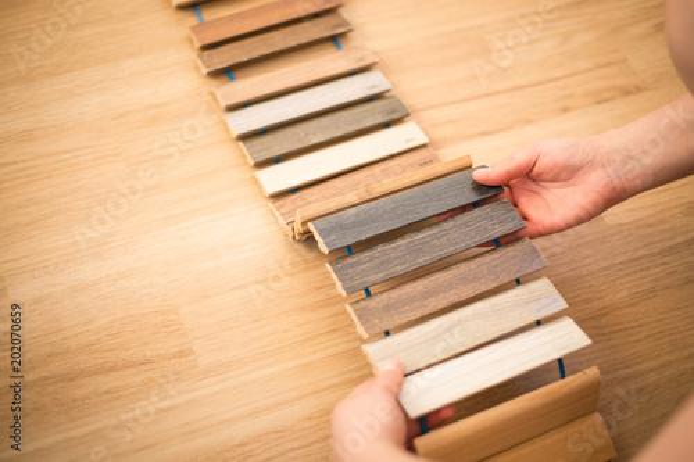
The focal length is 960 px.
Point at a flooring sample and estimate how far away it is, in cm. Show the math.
Position in the image: (467, 326)
Edge pixels: (369, 361), (558, 293)
Size in pixels = sqrt((558 - 369)^2 + (361 - 293)^2) = 201 px
Physical size: about 18.8 cm
Depth = focal length * physical size / size in pixels = 960 * 18.8 / 201 = 89.8 cm
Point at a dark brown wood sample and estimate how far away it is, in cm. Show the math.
Position in the image: (446, 287)
Edge pixels: (356, 321), (539, 251)
Size in pixels = sqrt((539 - 356)^2 + (321 - 251)^2) = 196 px
Physical size: about 18.7 cm
Depth = focal length * physical size / size in pixels = 960 * 18.7 / 196 = 91.6 cm
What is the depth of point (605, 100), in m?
1.151
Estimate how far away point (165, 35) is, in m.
1.158
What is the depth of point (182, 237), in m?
0.997
